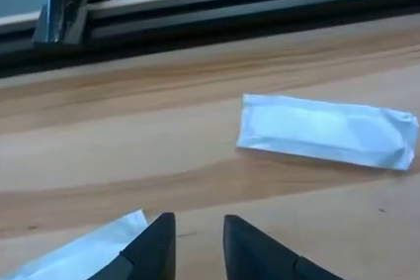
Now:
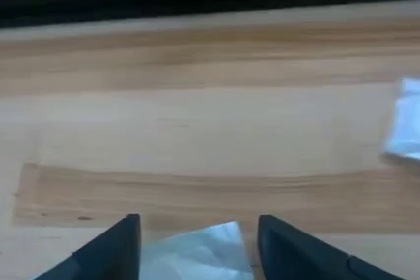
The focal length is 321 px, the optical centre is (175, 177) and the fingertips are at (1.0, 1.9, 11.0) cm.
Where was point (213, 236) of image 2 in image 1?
[127, 222]
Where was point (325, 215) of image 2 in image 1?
[203, 195]
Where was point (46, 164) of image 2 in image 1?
out of view
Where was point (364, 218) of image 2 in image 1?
[228, 193]
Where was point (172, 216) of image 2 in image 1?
[99, 213]
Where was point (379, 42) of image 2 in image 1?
[227, 70]
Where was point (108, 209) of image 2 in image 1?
[50, 217]
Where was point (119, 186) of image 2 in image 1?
[56, 199]
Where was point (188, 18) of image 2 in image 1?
[91, 66]
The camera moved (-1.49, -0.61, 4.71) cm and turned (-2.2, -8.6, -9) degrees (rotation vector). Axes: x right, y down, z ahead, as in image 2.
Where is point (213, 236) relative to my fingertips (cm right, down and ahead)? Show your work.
In image 1: (127, 222)
Lens distortion: small
With the camera's turn undone = (127, 222) rotated by (2.2, 8.6, 9) degrees = (170, 205)
Parallax in x = 170 − 213 = -43 px
Pixels from centre = 170 − 175 = -5 px
Depth = (focal length × move right − pixels from centre × move ahead) ÷ parallax = (321 × (-1.49) − (-5) × 4.71) ÷ (-43) = (-478.29 − (-23.55)) ÷ (-43) = -454.74 ÷ (-43) = 10.6 cm
Right of the camera = (x − centre x) × depth ÷ focal length = (213 − 175) × 10.6 ÷ 321 = 1.3 cm
Down from the camera = (y − centre y) × depth ÷ focal length = (236 − 177) × 10.6 ÷ 321 = 1.9 cm
From the fingertips = (right, down, depth) − fingertips = (1.3, 1.9, 10.6) − (1.0, 1.9, 11.0) = (0.3, 0.0, -0.4) cm
Would the fingertips close on that exact spot? yes
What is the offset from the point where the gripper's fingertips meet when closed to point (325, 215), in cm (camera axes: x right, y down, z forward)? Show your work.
In image 1: (203, 195)
Lens distortion: small
With the camera's turn undone = (203, 195) rotated by (2.2, 8.6, 9) degrees = (250, 191)
Parallax in x = 250 − 325 = -75 px
Pixels from centre = 250 − 175 = 75 px
Depth = (focal length × move right − pixels from centre × move ahead) ÷ parallax = (321 × (-1.49) − 75 × 4.71) ÷ (-75) = (-478.29 − 353.25) ÷ (-75) = -831.54 ÷ (-75) = 11.1 cm
Right of the camera = (x − centre x) × depth ÷ focal length = (325 − 175) × 11.1 ÷ 321 = 5.2 cm
Down from the camera = (y − centre y) × depth ÷ focal length = (215 − 177) × 11.1 ÷ 321 = 1.3 cm
From the fingertips = (right, down, depth) − fingertips = (5.2, 1.3, 11.1) − (1.0, 1.9, 11.0) = (4.2, -0.6, 0.1) cm
Would the fingertips close on that exact spot? maybe
